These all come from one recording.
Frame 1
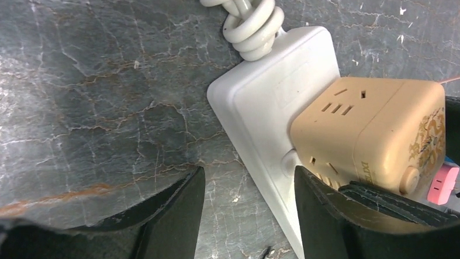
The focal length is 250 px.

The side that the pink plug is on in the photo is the right.
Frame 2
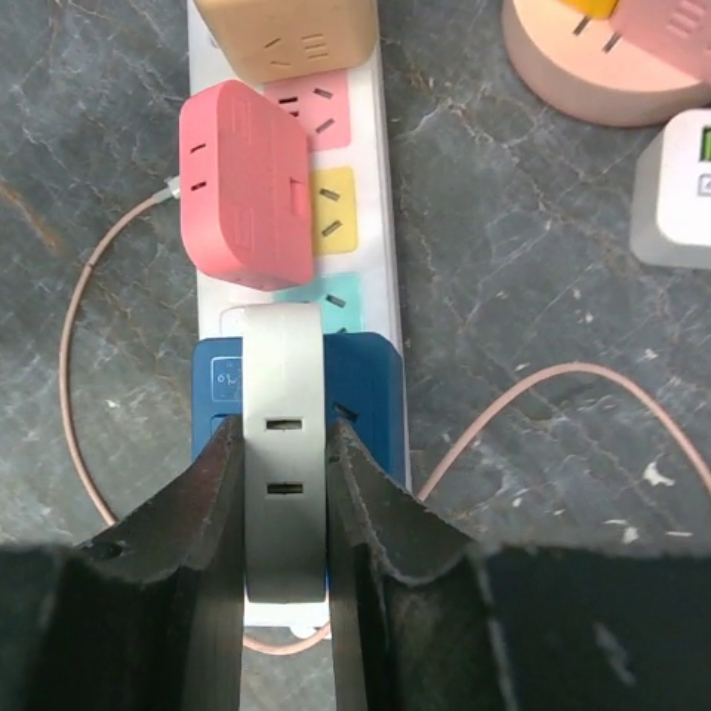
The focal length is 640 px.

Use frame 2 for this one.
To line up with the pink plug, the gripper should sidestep left.
